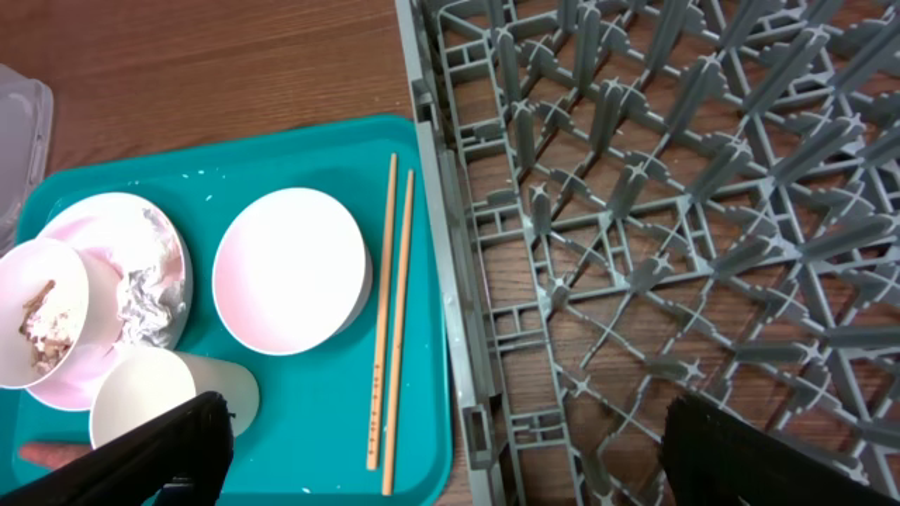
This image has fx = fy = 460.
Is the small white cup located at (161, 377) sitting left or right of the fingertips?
left
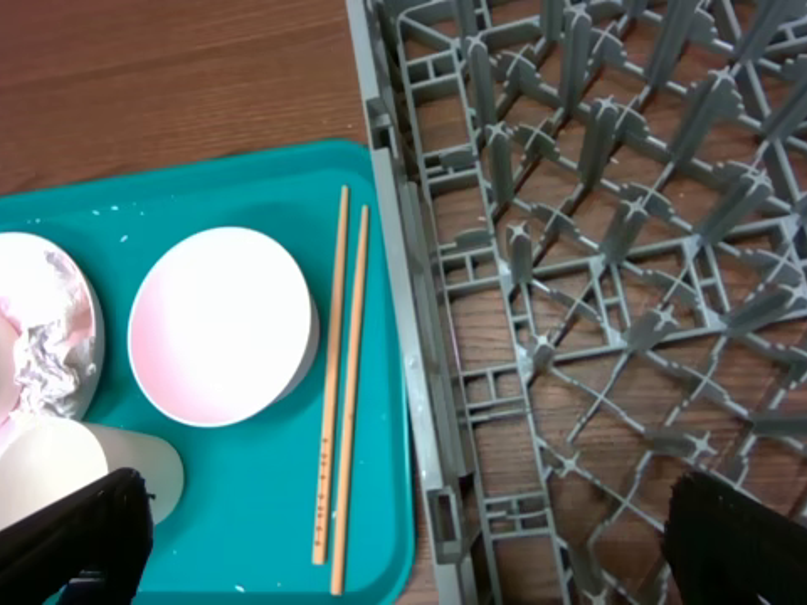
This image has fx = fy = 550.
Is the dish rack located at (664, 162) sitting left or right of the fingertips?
right
